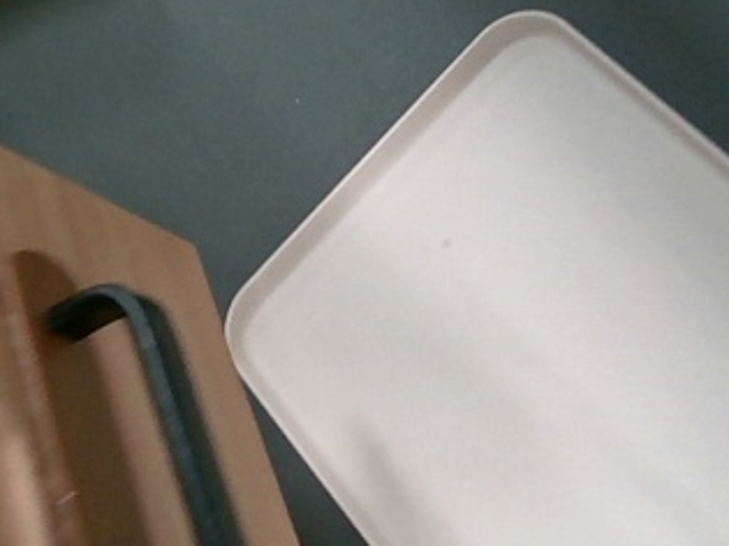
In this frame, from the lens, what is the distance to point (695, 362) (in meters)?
0.428

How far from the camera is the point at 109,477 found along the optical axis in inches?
8.63

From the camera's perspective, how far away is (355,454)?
1.618ft

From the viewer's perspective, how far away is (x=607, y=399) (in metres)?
0.442

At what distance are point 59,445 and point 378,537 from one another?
294 mm

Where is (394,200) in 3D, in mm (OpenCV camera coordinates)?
(18, -42, 517)

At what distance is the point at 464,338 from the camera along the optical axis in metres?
0.481

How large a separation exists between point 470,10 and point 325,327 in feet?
0.670

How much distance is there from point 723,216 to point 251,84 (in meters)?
0.303

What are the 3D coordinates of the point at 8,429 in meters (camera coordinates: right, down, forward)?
(-0.081, 0.036, 0.209)

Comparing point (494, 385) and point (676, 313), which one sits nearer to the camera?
point (676, 313)

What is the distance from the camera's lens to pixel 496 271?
482 mm

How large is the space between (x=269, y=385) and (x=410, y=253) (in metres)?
0.114

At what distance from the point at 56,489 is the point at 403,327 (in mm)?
306

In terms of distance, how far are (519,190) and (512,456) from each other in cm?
14.4

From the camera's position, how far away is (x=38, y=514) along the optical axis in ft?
0.659

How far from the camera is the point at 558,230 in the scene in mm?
472

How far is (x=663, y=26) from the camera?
474 millimetres

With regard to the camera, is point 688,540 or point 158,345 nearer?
point 158,345

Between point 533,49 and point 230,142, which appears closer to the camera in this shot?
point 533,49

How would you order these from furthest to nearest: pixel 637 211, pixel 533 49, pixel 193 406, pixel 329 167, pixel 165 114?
pixel 165 114 → pixel 329 167 → pixel 533 49 → pixel 637 211 → pixel 193 406

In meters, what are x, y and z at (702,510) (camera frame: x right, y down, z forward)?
(0.162, 0.114, 0.411)

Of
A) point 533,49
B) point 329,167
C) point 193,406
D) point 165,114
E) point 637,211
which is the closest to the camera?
point 193,406
